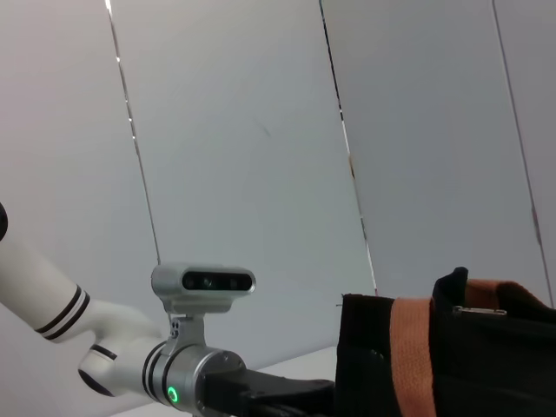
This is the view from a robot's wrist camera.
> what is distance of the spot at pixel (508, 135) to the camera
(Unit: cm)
67.6 centimetres
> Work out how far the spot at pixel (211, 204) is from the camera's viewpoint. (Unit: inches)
35.6 inches
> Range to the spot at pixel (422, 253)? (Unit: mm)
843 millimetres
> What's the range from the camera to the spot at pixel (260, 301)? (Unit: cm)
94.2 centimetres
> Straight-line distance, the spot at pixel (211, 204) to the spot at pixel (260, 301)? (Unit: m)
0.196 metres
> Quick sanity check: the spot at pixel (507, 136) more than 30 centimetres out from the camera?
Yep
